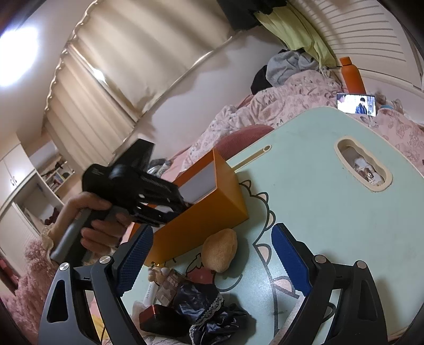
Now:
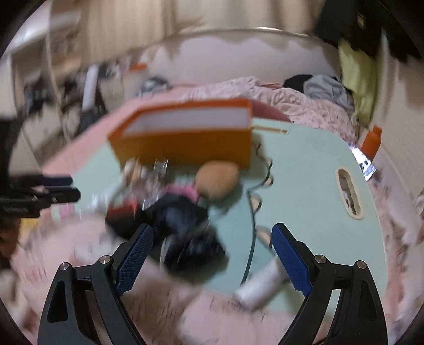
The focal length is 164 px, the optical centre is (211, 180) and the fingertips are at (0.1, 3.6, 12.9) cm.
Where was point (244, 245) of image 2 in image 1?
[267, 302]
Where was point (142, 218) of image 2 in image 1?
[171, 315]
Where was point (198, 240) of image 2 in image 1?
[216, 316]
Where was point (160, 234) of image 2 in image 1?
[187, 323]
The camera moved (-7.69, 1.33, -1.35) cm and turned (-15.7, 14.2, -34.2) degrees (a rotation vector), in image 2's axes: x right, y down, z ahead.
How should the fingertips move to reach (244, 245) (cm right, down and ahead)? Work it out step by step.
Same point in image 1: (267, 302)
Lens distortion: too large to triangulate
Estimated depth ≈ 15.8 cm
Right of the camera ≈ 3.5 cm
Down from the camera ≈ 6.7 cm
Offset = (right, down, depth) − fingertips = (3.5, 6.7, 15.8) − (0.1, 3.6, 12.9) = (3.4, 3.1, 2.9) cm
Between the fingers? no
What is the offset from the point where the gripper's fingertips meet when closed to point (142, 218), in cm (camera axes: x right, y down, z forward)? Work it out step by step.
Same point in image 1: (171, 315)
Lens distortion: too large to triangulate
Estimated depth ≈ 13.1 cm
Right of the camera ≈ -6.0 cm
Down from the camera ≈ 3.3 cm
Offset = (right, down, depth) − fingertips = (-6.0, 3.3, 13.1) − (0.1, 3.6, 12.9) = (-6.1, -0.3, 0.2) cm
Between the fingers? no
